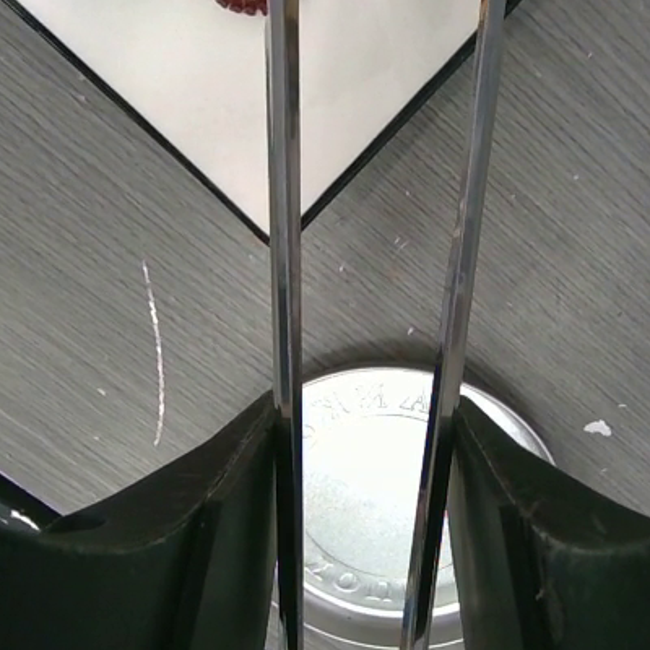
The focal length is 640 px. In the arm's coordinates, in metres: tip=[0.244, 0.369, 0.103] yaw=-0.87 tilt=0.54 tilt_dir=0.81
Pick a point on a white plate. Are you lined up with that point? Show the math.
White plate: pixel (389, 4)
Going straight down, the gripper lands at: (386, 297)
Gap right in the picture: about 0.003 m
Gap up in the picture: about 0.095 m
Picture right, in the arm's axes = (cos(yaw), sin(yaw)) = (cos(-0.87), sin(-0.87)) = (0.645, -0.764)
Picture up, in the arm's axes = (-sin(yaw), cos(yaw)) = (0.764, 0.645)
Move = gap right * picture right + gap up * picture up = 0.003 * (0.645, -0.764) + 0.095 * (0.764, 0.645) = (0.075, 0.059) m
Target = tip + move = (0.244, 0.369) + (0.075, 0.059) = (0.319, 0.428) m
Length of the move = sqrt(0.075^2 + 0.059^2) = 0.095 m
Lined up (within 0.02 m)? 0.095 >= 0.02, so no
